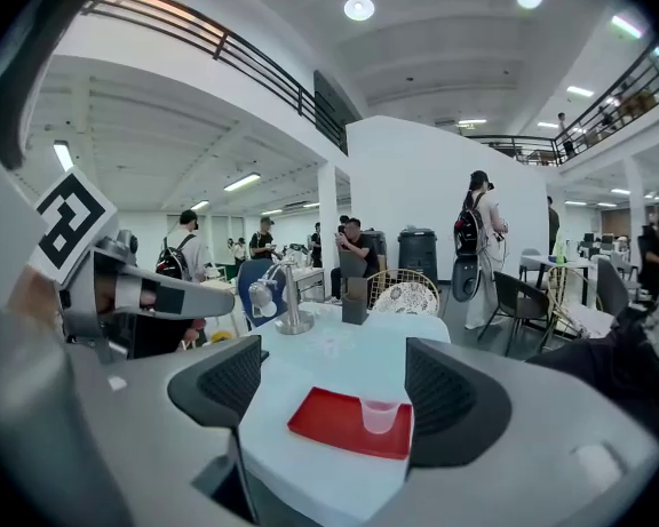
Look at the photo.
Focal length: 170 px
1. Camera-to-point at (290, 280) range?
0.61 metres.
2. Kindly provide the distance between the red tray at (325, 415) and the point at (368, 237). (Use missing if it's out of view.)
2.09 metres.
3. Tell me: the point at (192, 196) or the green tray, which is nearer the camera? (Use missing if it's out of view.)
missing
